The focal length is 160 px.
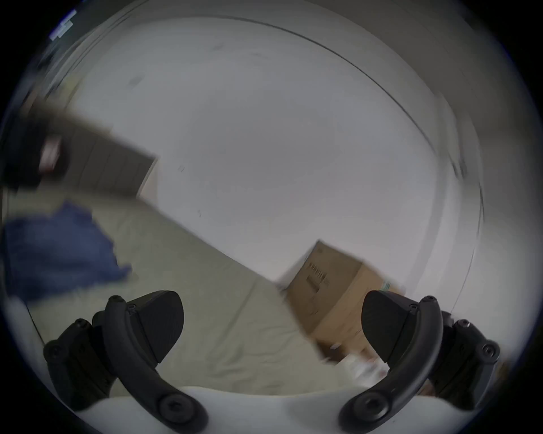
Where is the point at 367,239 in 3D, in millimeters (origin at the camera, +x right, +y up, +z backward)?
(909, -210, -1343)

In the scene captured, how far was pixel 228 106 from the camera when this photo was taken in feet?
3.718

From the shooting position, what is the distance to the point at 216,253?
1073mm

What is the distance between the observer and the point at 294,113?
121.4 cm

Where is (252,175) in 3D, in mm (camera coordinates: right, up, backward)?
(-143, 317, -1196)

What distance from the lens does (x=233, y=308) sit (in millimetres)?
610

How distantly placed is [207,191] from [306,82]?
1427mm

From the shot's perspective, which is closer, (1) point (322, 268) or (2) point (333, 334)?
(2) point (333, 334)

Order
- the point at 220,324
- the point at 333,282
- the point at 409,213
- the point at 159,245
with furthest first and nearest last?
the point at 409,213 → the point at 333,282 → the point at 159,245 → the point at 220,324

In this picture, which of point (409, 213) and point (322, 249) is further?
point (409, 213)

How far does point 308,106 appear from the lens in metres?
1.227

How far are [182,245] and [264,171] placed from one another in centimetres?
78.7

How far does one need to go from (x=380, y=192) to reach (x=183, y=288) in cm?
171.1

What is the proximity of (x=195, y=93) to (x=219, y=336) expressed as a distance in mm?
1739

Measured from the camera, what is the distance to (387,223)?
136.4 cm

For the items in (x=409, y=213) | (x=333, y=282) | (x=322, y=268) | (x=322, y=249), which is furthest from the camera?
(x=409, y=213)

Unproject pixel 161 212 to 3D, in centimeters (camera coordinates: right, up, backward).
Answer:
(-85.0, 4.1, -105.4)

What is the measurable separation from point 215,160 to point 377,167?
151.2cm

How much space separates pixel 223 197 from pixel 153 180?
636 millimetres

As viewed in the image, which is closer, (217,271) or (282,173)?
(217,271)

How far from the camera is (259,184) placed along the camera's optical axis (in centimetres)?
120.6

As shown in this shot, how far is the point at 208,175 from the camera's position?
1149 mm

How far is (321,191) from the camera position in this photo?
1270mm
